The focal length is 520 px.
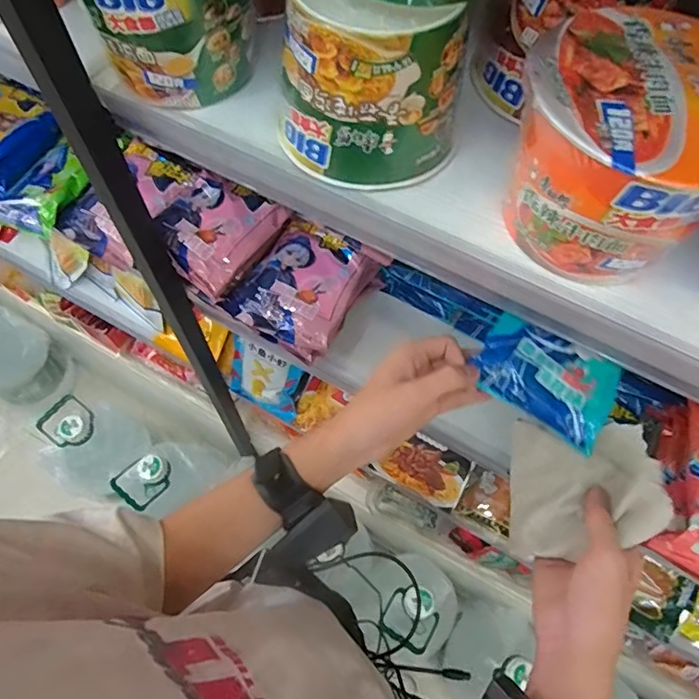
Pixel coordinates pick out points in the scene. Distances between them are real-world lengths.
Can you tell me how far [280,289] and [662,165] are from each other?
41.6 centimetres

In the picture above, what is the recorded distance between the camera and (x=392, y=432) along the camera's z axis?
1.406ft

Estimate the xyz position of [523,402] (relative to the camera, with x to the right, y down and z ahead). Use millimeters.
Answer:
(150, 46, 448)

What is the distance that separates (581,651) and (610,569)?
2.41 inches

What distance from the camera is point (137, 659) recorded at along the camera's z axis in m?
0.256

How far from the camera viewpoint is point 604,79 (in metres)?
0.286

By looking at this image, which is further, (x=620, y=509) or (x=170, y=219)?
(x=170, y=219)

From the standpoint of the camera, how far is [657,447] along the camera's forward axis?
1.992 ft

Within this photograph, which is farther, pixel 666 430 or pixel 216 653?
pixel 666 430

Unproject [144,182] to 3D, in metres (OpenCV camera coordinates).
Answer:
(-0.266, -0.217, 0.674)

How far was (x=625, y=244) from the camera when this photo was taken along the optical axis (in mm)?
310

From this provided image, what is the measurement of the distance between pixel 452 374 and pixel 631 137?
0.694ft

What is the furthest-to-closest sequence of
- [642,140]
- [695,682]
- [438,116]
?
[695,682], [438,116], [642,140]

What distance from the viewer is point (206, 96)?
41.5cm

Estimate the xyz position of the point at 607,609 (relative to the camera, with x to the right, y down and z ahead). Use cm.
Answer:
(18.7, 18.8, 37.8)

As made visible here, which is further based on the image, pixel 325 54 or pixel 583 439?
pixel 583 439

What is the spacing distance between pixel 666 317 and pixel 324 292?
0.346m

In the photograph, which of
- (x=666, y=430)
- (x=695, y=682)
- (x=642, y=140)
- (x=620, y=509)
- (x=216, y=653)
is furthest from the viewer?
(x=695, y=682)

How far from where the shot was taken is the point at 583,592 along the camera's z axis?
0.390 metres

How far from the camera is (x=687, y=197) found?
26.7cm

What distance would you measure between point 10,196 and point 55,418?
703 millimetres

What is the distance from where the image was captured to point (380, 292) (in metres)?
0.662

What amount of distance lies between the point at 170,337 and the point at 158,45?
2.270 ft
